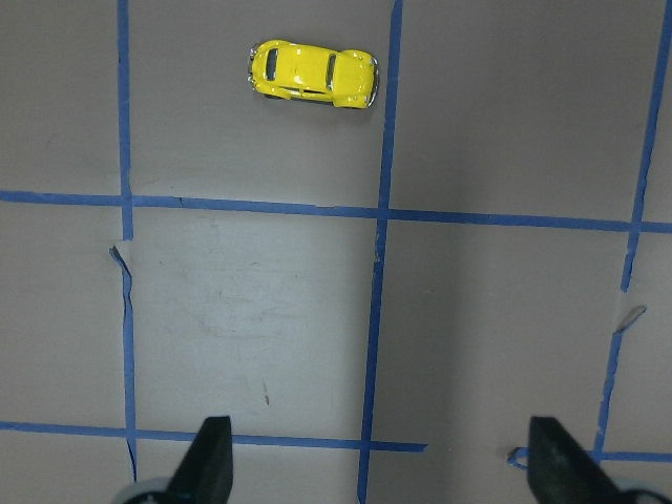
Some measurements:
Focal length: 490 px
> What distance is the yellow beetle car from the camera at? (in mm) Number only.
408
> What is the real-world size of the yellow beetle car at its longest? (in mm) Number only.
113
